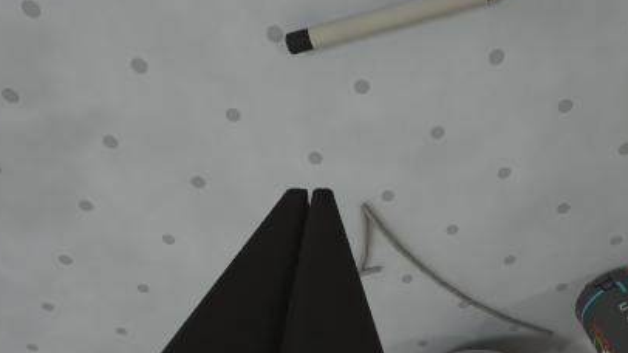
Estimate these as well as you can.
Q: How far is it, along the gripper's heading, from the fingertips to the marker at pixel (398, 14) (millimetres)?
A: 158 millimetres
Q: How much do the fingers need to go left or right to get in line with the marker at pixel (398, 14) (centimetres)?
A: 2.8 centimetres right
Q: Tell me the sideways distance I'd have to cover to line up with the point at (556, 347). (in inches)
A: 7.2 inches right
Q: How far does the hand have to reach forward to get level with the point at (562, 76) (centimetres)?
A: 17.1 centimetres
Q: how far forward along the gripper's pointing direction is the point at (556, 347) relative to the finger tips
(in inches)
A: 6.7 inches
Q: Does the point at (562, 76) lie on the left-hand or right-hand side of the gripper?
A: right
